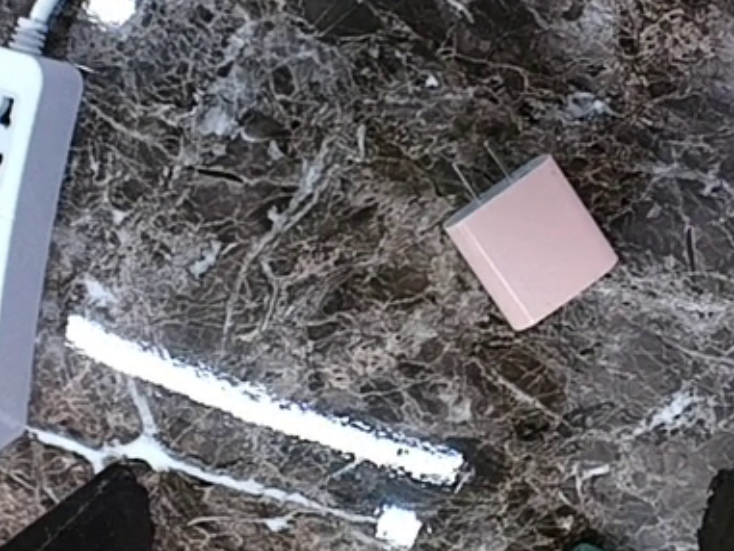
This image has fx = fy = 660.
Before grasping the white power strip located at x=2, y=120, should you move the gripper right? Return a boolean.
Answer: False
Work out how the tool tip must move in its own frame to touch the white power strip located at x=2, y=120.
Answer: Left: 5.9 in / up: 0.8 in / forward: 4.9 in
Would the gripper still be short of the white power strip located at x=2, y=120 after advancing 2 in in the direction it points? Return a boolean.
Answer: True
